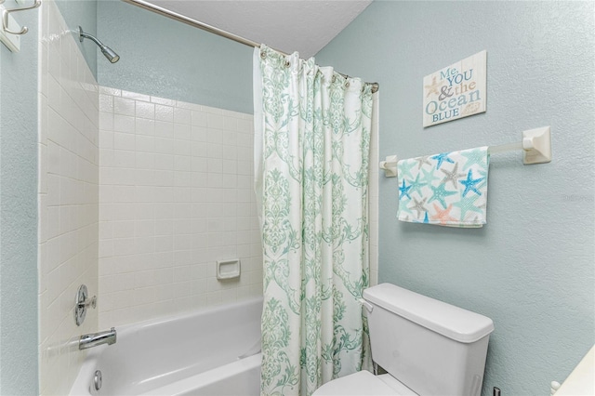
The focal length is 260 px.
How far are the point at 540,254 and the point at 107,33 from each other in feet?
7.89

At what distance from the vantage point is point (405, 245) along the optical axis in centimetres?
134

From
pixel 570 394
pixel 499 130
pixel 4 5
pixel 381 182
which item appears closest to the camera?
pixel 570 394

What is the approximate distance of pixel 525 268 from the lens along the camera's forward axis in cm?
90

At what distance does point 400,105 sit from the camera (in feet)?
4.51

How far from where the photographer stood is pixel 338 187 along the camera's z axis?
1.39 meters

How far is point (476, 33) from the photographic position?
1.04 meters

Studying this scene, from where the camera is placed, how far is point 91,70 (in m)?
1.40

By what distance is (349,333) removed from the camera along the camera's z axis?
1.40 meters

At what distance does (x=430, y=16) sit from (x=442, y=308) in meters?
1.32

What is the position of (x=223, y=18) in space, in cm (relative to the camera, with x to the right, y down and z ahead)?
(-49, -118, 168)

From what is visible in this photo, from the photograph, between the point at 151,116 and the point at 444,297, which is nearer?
the point at 444,297

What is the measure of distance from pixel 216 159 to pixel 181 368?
1402 millimetres

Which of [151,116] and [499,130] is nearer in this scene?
[499,130]

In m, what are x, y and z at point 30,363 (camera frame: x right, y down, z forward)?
(-0.73, 0.45, 0.70)

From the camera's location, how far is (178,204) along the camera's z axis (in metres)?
1.71

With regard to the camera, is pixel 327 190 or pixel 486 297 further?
pixel 327 190

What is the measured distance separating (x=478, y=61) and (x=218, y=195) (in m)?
1.62

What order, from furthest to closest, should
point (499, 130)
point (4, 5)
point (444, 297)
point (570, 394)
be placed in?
point (444, 297) → point (499, 130) → point (4, 5) → point (570, 394)

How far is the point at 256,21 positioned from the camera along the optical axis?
5.60 feet

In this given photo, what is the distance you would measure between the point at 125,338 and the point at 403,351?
5.01 feet

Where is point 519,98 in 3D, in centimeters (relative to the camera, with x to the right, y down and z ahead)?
(80, -36, 92)

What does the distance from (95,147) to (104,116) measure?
0.21m
